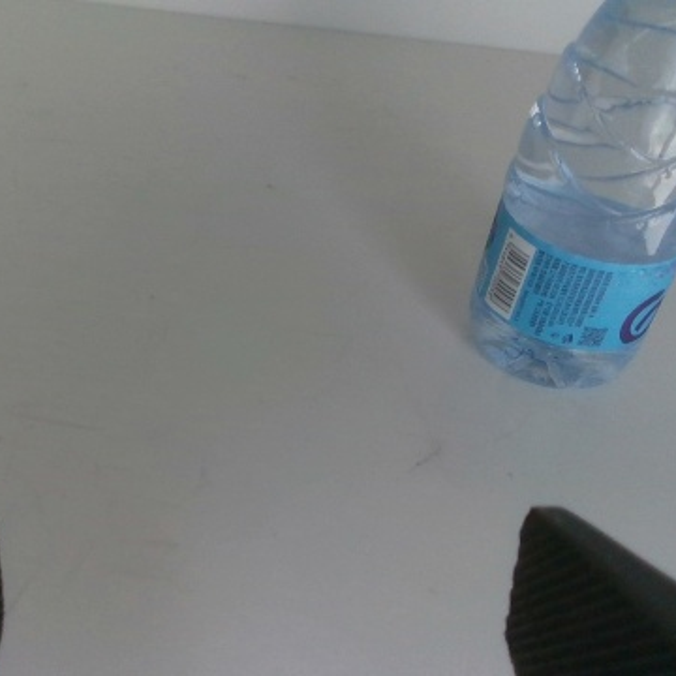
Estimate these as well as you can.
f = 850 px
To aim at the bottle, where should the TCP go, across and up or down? For the TCP to aim directly at the bottle, the required in-plane correction is 4.6 inches to the right and 1.1 inches up.
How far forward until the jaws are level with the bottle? Depth-wise, along the approach, the bottle lies in front of the fingers by 6.5 inches.
